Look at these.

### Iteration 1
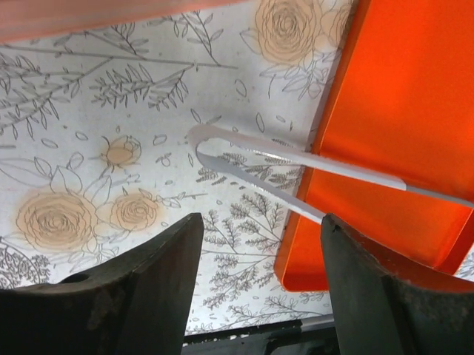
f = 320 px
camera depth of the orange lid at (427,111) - 22.8 centimetres
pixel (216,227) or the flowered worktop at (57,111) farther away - Pixel (216,227)
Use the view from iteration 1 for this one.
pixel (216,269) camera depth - 23.7 centimetres

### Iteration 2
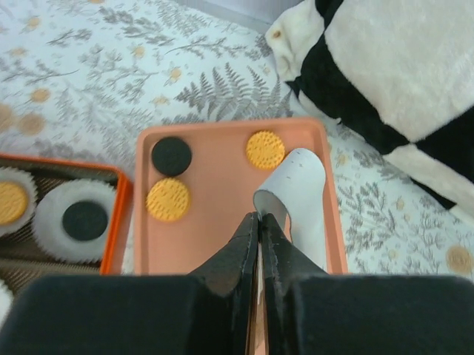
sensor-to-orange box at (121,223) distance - 33.6 centimetres
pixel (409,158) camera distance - 32.9 centimetres

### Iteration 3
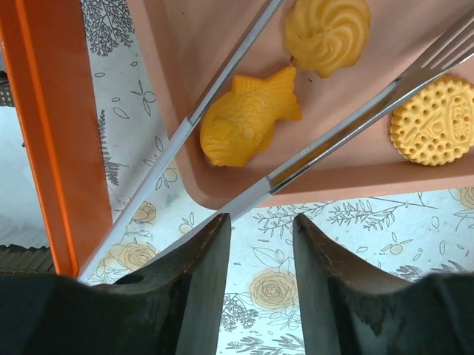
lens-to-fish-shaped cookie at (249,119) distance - 16.3 centimetres
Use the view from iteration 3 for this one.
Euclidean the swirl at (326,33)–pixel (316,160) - 5.9 centimetres
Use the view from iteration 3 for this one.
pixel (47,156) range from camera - 15.4 centimetres
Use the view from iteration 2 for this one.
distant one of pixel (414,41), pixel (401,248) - Pixel (401,248)
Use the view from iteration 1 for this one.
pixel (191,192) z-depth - 20.6 centimetres
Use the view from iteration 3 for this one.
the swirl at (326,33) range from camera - 14.5 centimetres
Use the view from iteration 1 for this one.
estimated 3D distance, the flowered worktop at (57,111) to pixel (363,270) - 16.0 centimetres
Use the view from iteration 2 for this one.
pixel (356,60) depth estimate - 29.1 centimetres
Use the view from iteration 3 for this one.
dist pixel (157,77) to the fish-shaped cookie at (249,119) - 4.7 centimetres
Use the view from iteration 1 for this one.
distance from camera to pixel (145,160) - 18.9 centimetres
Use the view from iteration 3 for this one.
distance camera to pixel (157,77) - 15.3 centimetres
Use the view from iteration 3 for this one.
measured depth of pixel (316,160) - 15.1 centimetres
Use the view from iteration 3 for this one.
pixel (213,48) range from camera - 16.4 centimetres
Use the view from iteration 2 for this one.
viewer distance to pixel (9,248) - 35.6 centimetres
